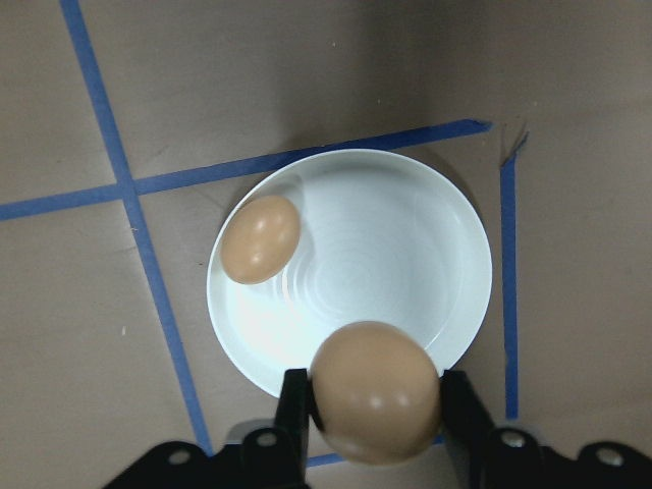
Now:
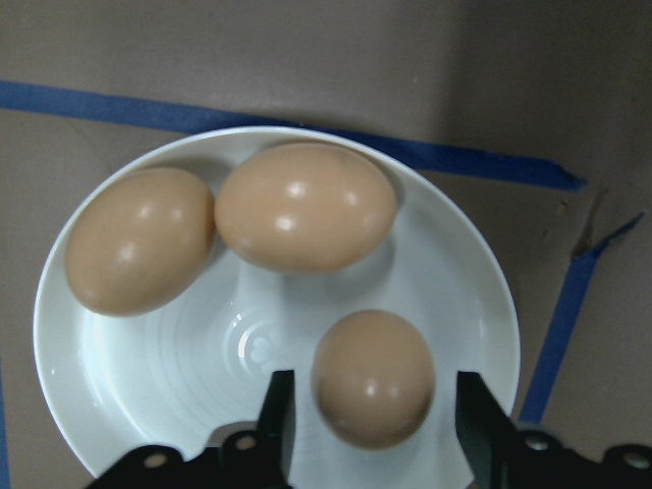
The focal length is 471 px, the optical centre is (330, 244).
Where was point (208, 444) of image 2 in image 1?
on the gripper
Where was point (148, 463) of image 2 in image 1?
on the gripper
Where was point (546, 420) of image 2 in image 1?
on the gripper
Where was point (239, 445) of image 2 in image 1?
on the gripper
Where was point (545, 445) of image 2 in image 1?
on the gripper
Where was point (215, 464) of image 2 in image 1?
on the gripper
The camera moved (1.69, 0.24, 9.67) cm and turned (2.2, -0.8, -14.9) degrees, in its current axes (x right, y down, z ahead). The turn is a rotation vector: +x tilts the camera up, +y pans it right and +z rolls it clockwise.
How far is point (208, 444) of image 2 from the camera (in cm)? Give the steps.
In image 1: it moves with the camera, so can't triangulate
Depth by eye ~ 11.7 cm
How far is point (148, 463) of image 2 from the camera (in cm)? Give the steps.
In image 1: it moves with the camera, so can't triangulate
Depth by eye ~ 10.3 cm
